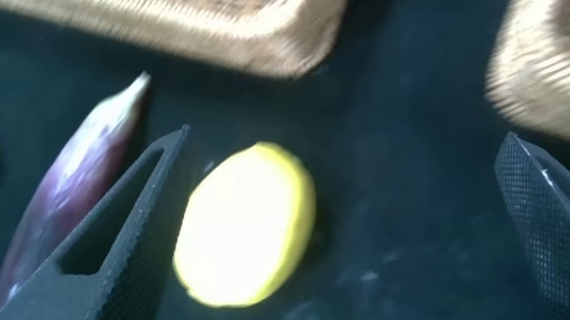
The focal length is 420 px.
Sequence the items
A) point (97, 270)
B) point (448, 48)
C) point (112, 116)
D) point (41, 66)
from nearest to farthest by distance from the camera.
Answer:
point (97, 270) < point (448, 48) < point (112, 116) < point (41, 66)

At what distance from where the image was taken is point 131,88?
0.27m

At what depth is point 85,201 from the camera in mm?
246

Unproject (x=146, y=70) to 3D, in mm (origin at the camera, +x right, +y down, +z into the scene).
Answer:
(-89, -58, 277)

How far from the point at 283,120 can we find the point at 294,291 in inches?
3.91

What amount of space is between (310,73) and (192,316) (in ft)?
0.53

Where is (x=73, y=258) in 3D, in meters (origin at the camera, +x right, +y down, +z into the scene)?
(-0.041, 0.019, 0.084)

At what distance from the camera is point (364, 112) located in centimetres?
23.7

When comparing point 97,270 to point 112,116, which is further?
point 112,116

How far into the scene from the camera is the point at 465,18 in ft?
0.74

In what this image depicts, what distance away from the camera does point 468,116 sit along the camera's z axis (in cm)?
22.2

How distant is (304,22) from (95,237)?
13.9cm

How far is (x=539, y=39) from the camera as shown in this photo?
0.501 feet

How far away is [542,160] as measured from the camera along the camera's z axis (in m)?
0.10

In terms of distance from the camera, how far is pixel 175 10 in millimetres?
196

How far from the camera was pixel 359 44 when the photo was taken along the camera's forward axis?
0.793 feet

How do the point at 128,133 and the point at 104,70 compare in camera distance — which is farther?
the point at 104,70

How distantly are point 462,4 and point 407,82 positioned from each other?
0.05m

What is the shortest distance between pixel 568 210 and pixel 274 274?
133 mm

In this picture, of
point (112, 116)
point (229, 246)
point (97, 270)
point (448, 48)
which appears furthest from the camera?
point (112, 116)

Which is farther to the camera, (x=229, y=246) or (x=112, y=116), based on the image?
(x=112, y=116)

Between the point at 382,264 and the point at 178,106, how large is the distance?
0.515 ft

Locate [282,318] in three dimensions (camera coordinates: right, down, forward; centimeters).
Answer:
(-0.1, 9.1, 23.8)
